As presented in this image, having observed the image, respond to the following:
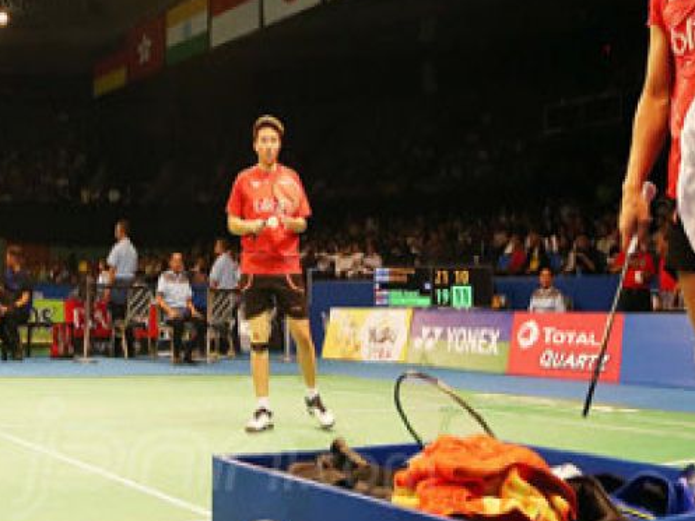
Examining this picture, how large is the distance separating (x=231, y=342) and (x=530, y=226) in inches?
257

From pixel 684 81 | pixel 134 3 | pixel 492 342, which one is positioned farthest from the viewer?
pixel 134 3

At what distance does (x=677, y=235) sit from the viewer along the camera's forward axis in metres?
3.04

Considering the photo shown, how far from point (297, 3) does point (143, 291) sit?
18.2ft

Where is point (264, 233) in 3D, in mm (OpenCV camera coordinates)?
(-560, -179, 6821)

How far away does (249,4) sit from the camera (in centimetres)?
1842

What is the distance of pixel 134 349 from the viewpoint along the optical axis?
55.6ft

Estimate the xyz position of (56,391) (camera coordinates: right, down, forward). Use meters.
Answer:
(-2.88, 1.31, 9.84)

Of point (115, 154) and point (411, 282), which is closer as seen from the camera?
point (411, 282)

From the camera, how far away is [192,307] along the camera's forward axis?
1507cm

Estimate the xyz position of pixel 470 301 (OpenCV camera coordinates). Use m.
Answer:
(1.60, 0.53, 13.77)

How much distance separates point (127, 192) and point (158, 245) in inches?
110

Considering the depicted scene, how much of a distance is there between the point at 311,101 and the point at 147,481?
2383 centimetres

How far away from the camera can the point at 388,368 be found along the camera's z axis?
563 inches

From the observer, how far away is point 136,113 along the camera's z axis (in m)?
30.6

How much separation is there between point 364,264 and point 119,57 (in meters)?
9.06

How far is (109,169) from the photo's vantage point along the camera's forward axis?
101ft

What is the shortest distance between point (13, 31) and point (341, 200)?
972 cm

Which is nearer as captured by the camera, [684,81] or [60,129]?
[684,81]

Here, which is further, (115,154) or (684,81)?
(115,154)

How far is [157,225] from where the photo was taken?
28638 millimetres

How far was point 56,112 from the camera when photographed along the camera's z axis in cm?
3136

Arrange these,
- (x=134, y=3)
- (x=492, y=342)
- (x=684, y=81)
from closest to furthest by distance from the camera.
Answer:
(x=684, y=81) → (x=492, y=342) → (x=134, y=3)
